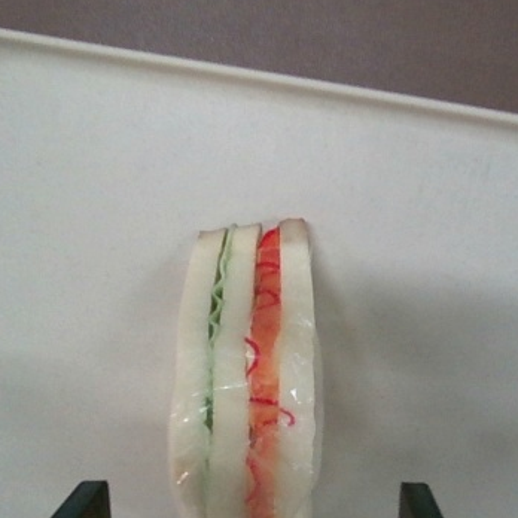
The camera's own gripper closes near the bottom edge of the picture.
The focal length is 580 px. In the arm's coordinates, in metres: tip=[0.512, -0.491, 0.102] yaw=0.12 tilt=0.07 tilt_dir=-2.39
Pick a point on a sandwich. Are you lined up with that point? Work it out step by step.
Sandwich: pixel (246, 424)
Where the gripper would land: (267, 460)
Gap right in the picture: about -0.008 m
Gap up in the picture: about 0.011 m
Picture right, in the arm's axes = (cos(yaw), sin(yaw)) = (cos(0.12), sin(0.12)) = (0.993, 0.120)
Picture up, in the arm's axes = (-sin(yaw), cos(yaw)) = (-0.120, 0.993)
Move = gap right * picture right + gap up * picture up = -0.008 * (0.993, 0.120) + 0.011 * (-0.120, 0.993) = (-0.009, 0.010) m
Target = tip + move = (0.512, -0.491) + (-0.009, 0.010) = (0.503, -0.481) m
Length of the move = sqrt((-0.009)^2 + 0.010^2) = 0.013 m
Lined up (within 0.02 m)? 0.013 < 0.02, so yes
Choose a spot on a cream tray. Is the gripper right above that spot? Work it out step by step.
Cream tray: pixel (491, 320)
Where the gripper would land: (267, 460)
Gap right in the picture: about 0.089 m
Gap up in the picture: about 0.030 m
Picture right, in the arm's axes = (cos(yaw), sin(yaw)) = (cos(0.12), sin(0.12)) = (0.993, 0.120)
Picture up, in the arm's axes = (-sin(yaw), cos(yaw)) = (-0.120, 0.993)
Move = gap right * picture right + gap up * picture up = 0.089 * (0.993, 0.120) + 0.030 * (-0.120, 0.993) = (0.085, 0.040) m
Target = tip + move = (0.512, -0.491) + (0.085, 0.040) = (0.597, -0.451) m
Length of the move = sqrt(0.085^2 + 0.040^2) = 0.094 m
Lined up (within 0.02 m)? 0.094 >= 0.02, so no
